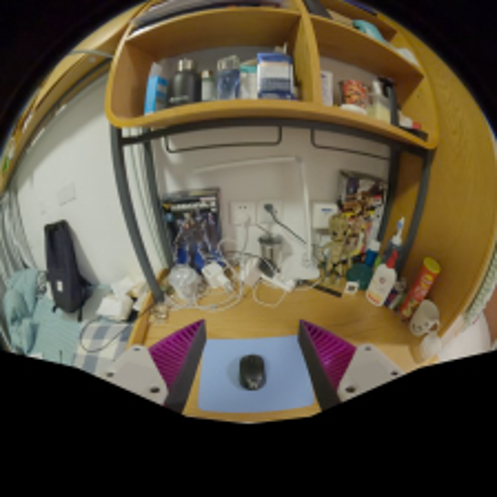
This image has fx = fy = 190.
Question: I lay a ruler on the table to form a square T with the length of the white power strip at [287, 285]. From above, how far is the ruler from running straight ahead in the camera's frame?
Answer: 38°

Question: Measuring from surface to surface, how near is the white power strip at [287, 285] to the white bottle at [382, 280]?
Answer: 25.3 cm

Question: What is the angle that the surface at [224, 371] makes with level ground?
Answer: 1°

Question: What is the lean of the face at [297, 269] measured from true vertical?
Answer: 88°

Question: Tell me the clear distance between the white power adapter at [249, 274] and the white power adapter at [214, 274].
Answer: 3.6 cm

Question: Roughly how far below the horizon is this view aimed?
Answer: 34°

